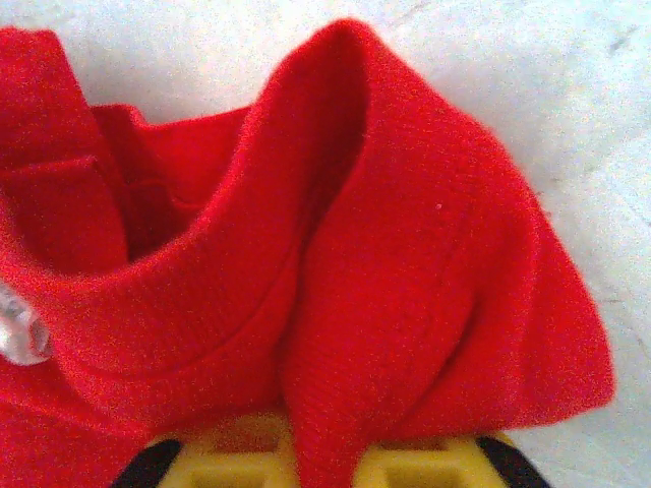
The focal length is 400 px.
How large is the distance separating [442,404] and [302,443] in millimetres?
23

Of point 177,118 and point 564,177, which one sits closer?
point 564,177

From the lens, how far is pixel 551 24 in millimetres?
65

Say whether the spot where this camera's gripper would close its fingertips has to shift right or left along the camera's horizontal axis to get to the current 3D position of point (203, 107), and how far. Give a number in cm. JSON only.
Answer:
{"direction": "left", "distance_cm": 2.7}

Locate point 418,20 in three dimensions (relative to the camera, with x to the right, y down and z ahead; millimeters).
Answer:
(17, -40, 70)

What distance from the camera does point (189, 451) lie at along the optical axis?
0.061 meters

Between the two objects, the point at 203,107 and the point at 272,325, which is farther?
the point at 203,107

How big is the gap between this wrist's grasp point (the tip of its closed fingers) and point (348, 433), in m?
0.032

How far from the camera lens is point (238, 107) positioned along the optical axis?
8.5cm

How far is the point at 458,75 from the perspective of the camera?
70 millimetres

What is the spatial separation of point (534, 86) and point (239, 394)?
73 millimetres

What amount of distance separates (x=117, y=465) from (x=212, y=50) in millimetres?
109

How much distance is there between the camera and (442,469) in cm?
5.8

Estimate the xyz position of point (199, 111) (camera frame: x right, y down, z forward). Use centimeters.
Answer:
(-2.7, -3.0, 8.9)

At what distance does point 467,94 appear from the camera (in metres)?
0.071

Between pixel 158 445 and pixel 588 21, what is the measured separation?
9.6cm

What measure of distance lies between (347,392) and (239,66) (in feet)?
0.219

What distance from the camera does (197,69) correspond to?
8.5 cm

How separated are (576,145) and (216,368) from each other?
0.071 meters

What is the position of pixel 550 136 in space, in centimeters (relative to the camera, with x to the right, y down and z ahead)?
(4.0, -1.9, 6.8)

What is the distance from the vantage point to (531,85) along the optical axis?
0.219ft

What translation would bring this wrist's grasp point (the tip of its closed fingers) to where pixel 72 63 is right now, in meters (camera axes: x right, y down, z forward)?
(-0.061, -0.079, 0.003)

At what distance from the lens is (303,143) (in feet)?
0.221

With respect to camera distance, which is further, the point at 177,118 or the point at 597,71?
the point at 177,118
